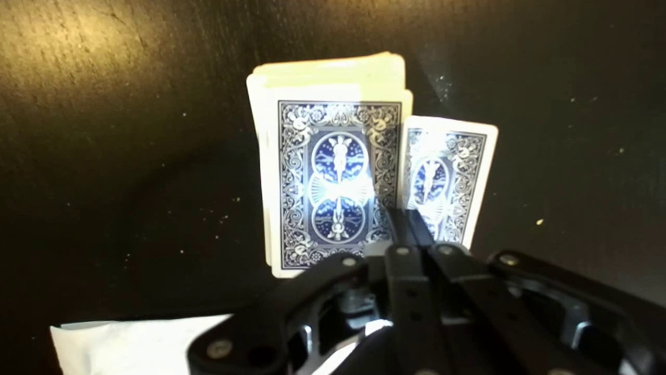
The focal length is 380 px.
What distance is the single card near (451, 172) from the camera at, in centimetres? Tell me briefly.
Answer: Seen from the camera, the single card near (451, 172) lies at a depth of 17.8 cm.
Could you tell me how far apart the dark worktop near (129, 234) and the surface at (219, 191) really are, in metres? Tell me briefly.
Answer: The 3D distance between the dark worktop near (129, 234) and the surface at (219, 191) comes to 0.049 m.
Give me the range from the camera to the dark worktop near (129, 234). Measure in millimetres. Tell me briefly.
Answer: The camera is separated from the dark worktop near (129, 234) by 185 mm.
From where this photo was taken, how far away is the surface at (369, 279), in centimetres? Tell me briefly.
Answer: Along the camera's viewing axis, the surface at (369, 279) is 12.2 cm out.
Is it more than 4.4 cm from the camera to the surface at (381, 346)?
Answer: Yes.
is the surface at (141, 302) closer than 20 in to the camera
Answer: Yes.
